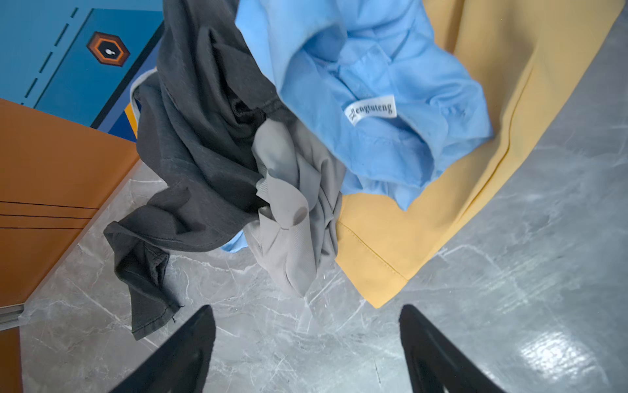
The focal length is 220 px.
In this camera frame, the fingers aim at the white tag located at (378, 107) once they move up.
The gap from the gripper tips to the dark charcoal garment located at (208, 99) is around 7.3 inches.
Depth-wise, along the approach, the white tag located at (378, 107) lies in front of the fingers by 3.9 inches.
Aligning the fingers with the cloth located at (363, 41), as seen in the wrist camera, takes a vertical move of 4.2 inches up.
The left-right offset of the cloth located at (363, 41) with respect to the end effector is 1.9 inches to the right.
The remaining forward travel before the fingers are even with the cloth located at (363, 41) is 5.8 inches.
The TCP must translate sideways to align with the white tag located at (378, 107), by 2.1 inches to the right.
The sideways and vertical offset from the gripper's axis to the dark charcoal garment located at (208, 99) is 3.4 inches to the left and 2.6 inches up.
